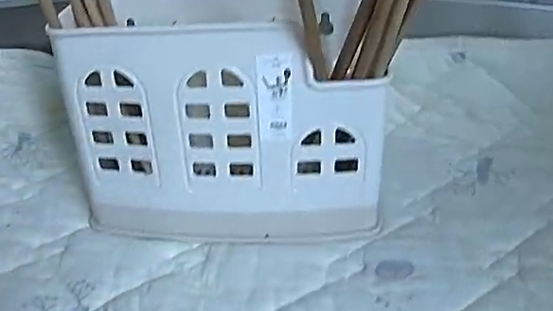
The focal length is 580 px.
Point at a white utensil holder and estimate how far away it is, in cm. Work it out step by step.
Pixel: (204, 125)
Endpoints: (70, 118), (385, 112)
Size in the image = √((385 − 70)² + (118 − 112)²) = 315 px
True size ≈ 18.8 cm
Depth = focal length × true size / size in the image = 580 × 18.8 / 315 = 34.6 cm
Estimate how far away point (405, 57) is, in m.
0.433
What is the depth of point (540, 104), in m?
0.421
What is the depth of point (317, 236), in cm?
36.4
